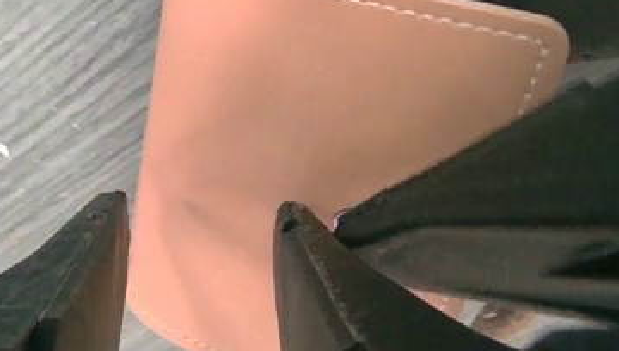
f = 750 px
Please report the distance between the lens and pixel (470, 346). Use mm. Depth: 81mm.
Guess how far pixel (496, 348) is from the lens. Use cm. The depth is 8.1cm.
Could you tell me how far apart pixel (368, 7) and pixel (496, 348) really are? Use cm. Estimated: 6.9cm.
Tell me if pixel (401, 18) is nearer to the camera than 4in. Nope
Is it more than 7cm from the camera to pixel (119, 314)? Yep
